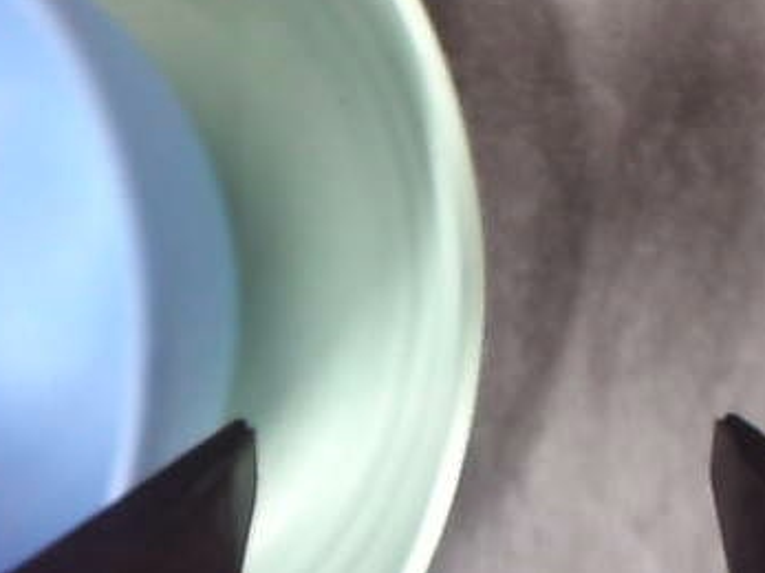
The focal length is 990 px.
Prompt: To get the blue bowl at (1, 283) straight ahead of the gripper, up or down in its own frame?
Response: down

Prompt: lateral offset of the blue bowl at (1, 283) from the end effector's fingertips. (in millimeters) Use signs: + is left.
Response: +104

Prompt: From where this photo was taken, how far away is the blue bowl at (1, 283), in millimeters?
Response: 216

